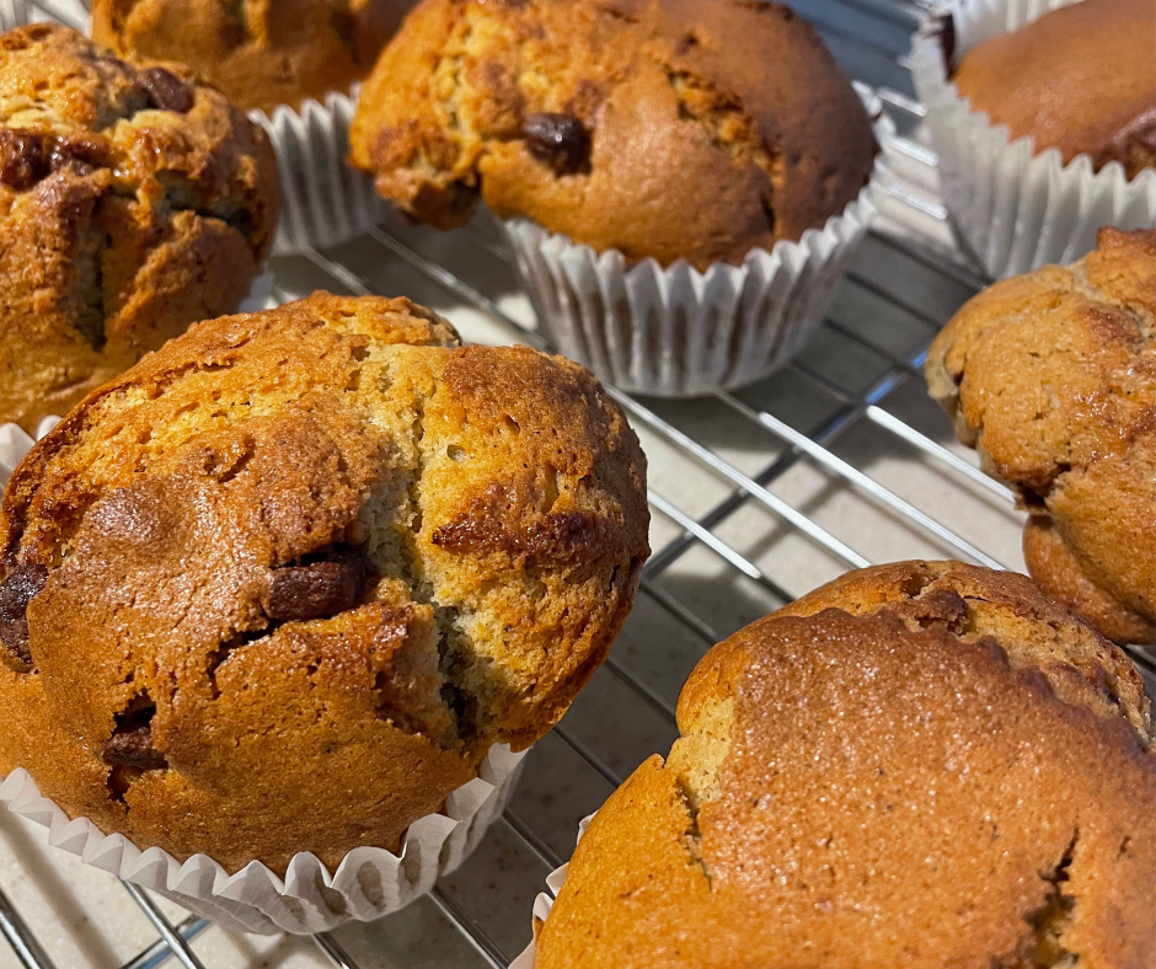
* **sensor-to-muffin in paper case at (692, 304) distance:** 255 mm.
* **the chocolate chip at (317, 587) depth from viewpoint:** 184 mm.
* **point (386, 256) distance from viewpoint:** 311 mm.
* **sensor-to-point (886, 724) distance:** 175 mm.
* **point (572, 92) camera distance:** 251 mm.
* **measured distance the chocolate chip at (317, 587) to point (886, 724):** 67 mm.
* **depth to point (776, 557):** 257 mm.
